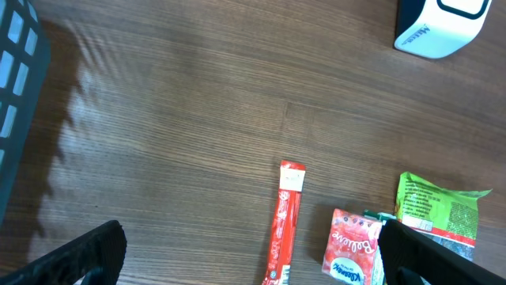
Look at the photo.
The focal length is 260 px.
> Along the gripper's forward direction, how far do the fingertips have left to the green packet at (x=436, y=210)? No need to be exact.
around 7 inches
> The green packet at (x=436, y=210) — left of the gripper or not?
no
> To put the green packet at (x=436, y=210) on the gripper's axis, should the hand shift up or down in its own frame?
down
